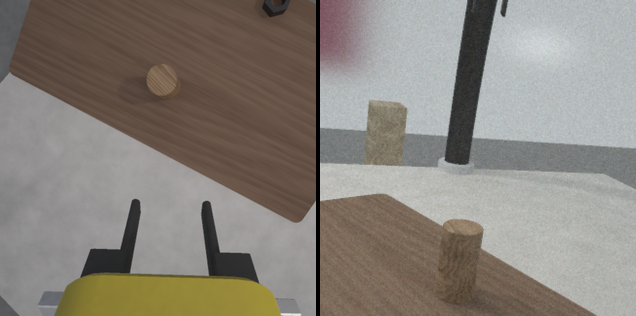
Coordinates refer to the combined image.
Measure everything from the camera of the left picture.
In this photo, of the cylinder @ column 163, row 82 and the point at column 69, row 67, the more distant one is the point at column 69, row 67.
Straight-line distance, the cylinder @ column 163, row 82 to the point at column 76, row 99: 21.7 cm.
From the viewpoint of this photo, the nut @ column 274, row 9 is 38.7 cm away.
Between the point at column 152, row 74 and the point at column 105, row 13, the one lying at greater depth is the point at column 105, row 13.
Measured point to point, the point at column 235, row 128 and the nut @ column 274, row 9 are 20.9 cm apart.
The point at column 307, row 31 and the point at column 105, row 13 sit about 37.2 cm from each other.
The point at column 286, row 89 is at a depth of 42.3 cm.
